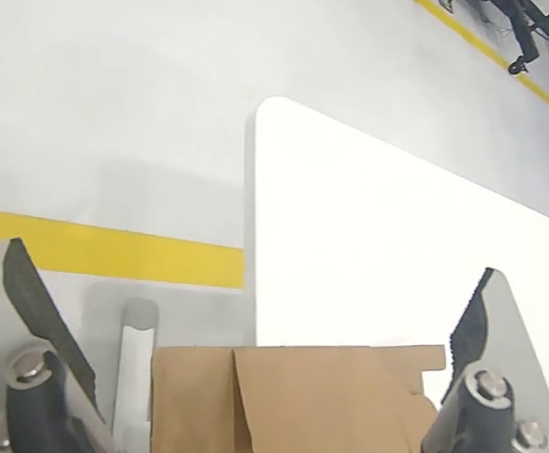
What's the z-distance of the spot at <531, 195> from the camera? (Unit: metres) 2.19
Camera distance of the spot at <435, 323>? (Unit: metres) 0.34
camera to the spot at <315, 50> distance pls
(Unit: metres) 1.44
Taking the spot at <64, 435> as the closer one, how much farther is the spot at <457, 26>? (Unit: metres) 2.20
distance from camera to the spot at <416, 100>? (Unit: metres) 1.75
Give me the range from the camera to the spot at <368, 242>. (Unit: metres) 0.32
